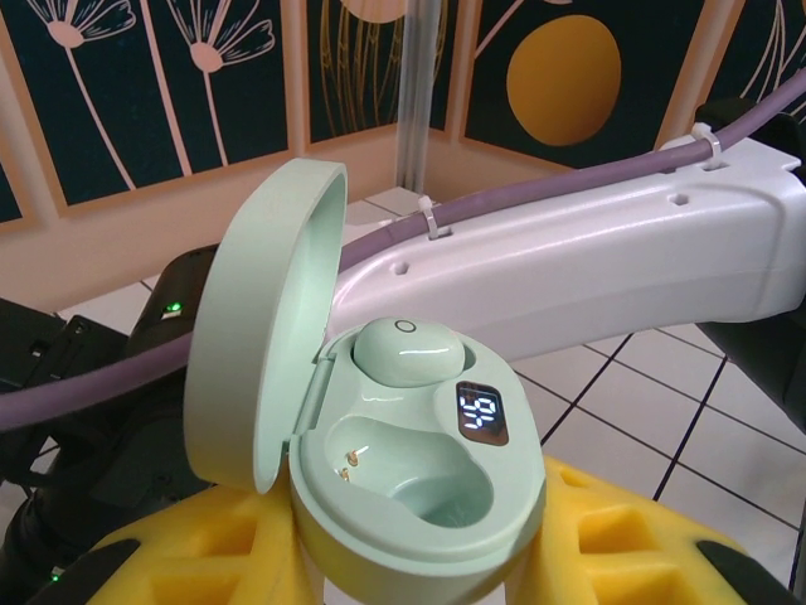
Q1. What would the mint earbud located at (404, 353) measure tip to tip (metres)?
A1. Roughly 0.021 metres

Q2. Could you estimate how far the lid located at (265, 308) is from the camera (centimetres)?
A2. Roughly 5.7 centimetres

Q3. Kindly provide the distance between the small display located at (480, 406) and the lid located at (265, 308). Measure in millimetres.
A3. Roughly 45 millimetres

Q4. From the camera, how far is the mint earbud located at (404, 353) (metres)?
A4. Roughly 0.090 metres

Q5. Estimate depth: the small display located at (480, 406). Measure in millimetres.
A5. Roughly 87 millimetres

